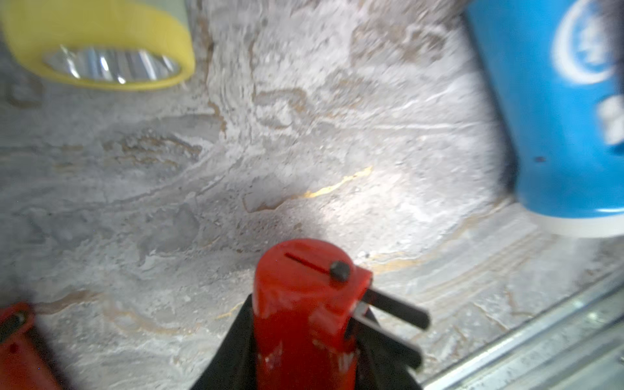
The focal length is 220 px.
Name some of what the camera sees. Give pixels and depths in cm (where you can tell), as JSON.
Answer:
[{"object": "red flashlight", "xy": [297, 287]}, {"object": "marbled table", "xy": [236, 134], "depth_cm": 10.4}]

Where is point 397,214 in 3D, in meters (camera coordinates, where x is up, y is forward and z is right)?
(-0.016, 0.125, 0.052)

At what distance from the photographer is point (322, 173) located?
0.372 feet

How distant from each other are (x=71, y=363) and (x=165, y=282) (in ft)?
0.213

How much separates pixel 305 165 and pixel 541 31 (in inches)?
4.28

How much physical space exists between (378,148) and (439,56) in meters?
0.052

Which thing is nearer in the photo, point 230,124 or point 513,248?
point 230,124

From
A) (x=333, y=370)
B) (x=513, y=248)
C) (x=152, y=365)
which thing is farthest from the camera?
(x=513, y=248)

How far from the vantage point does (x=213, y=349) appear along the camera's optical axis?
12.5 cm

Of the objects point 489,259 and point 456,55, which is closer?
point 456,55

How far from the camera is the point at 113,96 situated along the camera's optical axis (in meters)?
0.093

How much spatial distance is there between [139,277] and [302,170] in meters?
0.098

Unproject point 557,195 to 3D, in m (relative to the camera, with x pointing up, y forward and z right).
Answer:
(-0.005, 0.103, 0.118)

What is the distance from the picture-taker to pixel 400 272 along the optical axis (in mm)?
133

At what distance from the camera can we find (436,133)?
118mm

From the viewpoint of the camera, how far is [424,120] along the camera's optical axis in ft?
0.380

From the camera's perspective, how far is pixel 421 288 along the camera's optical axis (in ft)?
0.453

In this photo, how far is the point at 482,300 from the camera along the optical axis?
148mm
